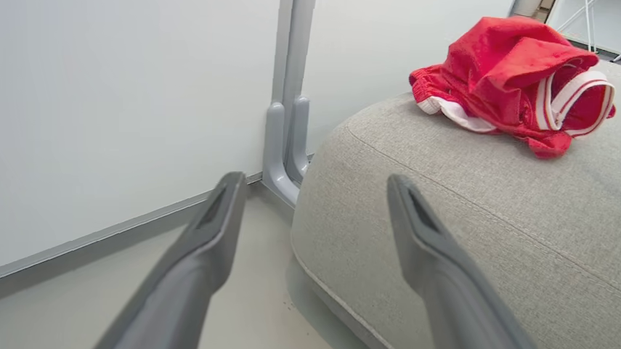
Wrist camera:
Quick check: the red garment wider than 0.06 meters? Return a boolean.
Answer: True
length the red garment please
I need it in m. Round it.
Answer: 0.18
